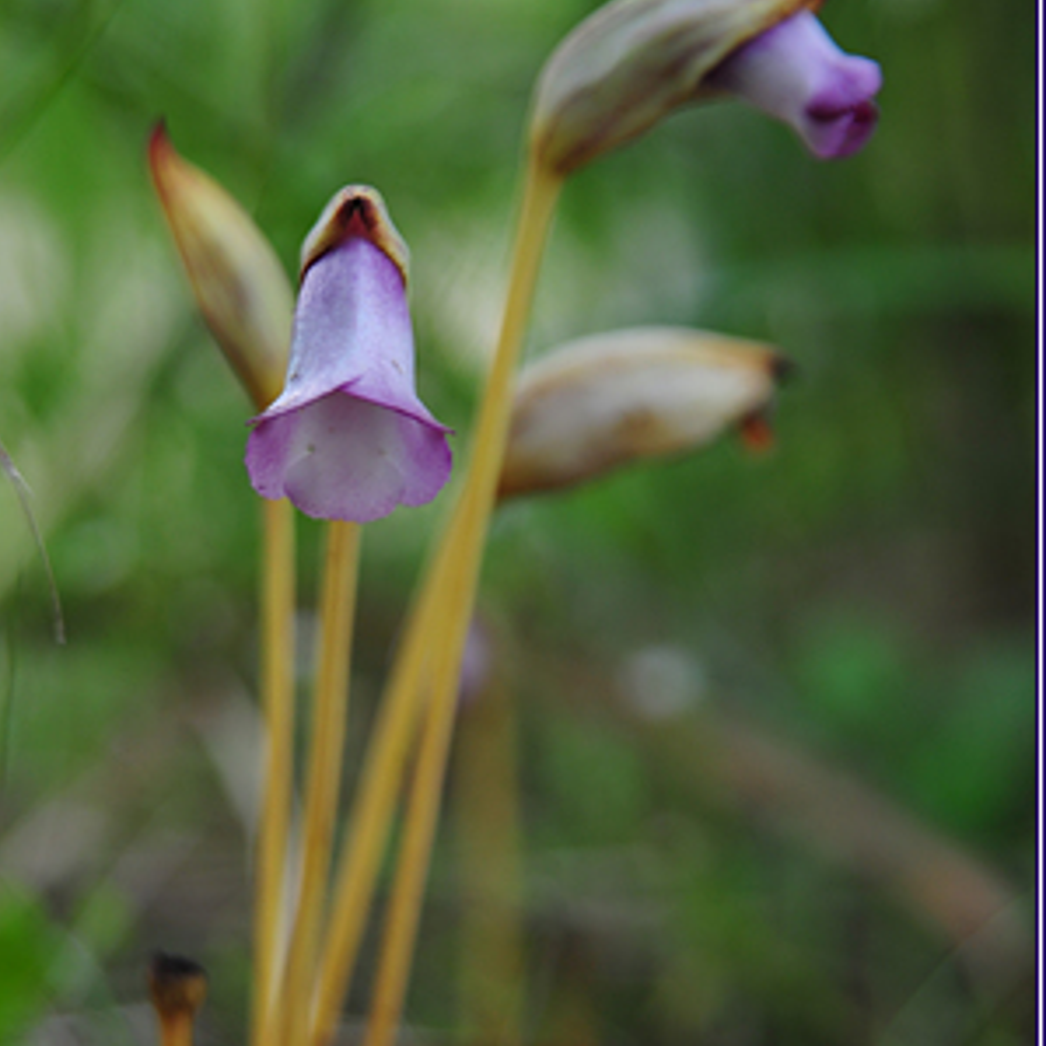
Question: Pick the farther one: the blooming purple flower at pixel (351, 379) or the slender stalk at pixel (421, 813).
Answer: slender stalk

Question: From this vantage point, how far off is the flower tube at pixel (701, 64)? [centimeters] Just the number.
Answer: 16.6

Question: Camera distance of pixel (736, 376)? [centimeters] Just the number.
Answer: 19.6

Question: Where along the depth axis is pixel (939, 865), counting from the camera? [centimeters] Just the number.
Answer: 32.8

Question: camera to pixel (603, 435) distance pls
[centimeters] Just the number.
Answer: 19.2

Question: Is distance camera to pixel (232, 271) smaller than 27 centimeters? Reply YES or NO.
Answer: YES

